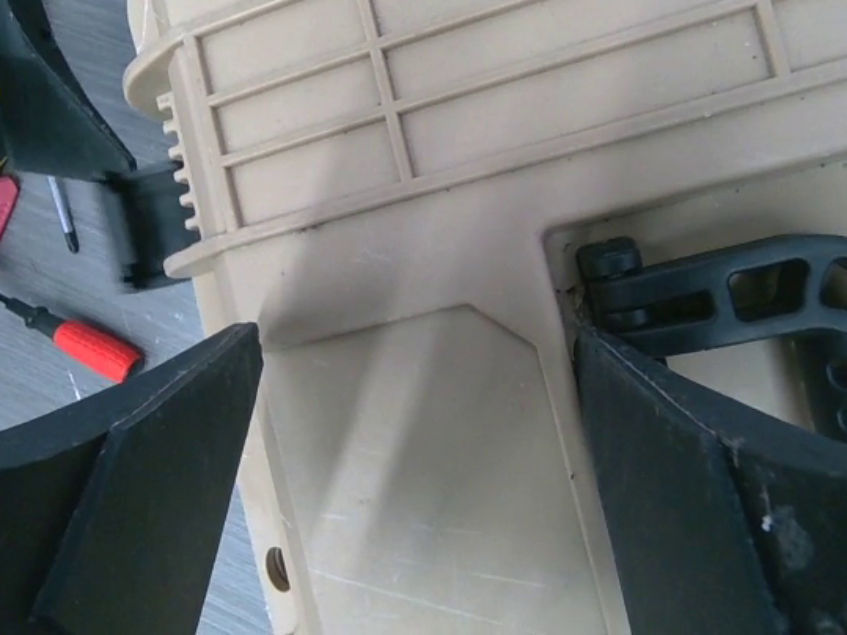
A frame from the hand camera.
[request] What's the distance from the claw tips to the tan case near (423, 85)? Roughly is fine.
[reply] 6 cm.
